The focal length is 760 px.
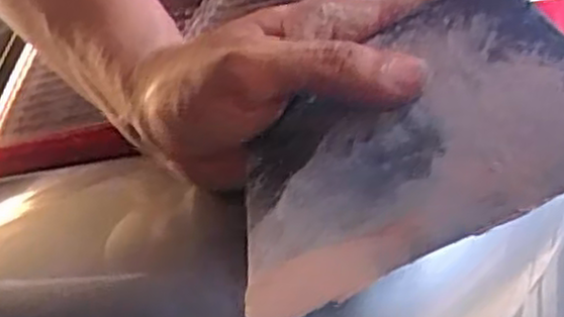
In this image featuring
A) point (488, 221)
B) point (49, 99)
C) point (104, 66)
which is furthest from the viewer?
point (49, 99)

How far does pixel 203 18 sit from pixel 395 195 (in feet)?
0.68

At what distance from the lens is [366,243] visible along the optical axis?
0.846 ft

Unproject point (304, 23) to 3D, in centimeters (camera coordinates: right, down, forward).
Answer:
(0.9, -5.4, 30.3)

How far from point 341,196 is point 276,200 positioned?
1.16 inches

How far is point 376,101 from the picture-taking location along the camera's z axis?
28.5cm

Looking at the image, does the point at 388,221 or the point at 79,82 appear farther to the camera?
the point at 79,82

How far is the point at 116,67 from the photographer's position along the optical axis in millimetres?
341

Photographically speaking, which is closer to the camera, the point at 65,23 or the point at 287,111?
the point at 287,111

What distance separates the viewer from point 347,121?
0.29m

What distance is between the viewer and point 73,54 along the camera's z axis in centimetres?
36.3

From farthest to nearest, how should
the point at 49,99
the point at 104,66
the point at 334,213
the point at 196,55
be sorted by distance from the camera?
the point at 49,99, the point at 104,66, the point at 196,55, the point at 334,213

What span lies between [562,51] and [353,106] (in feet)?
0.26

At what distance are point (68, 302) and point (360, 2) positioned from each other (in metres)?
0.25

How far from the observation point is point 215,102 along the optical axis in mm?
287

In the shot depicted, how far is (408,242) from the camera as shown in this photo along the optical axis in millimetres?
251

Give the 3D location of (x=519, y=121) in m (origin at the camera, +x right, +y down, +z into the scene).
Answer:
(0.078, -0.012, 0.250)

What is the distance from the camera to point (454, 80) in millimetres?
268

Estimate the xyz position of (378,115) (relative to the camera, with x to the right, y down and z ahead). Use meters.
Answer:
(0.036, -0.016, 0.282)

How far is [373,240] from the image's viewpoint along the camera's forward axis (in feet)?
0.84

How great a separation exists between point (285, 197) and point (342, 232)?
0.03 metres

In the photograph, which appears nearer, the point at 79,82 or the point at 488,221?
the point at 488,221

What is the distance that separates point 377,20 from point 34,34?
0.578 feet
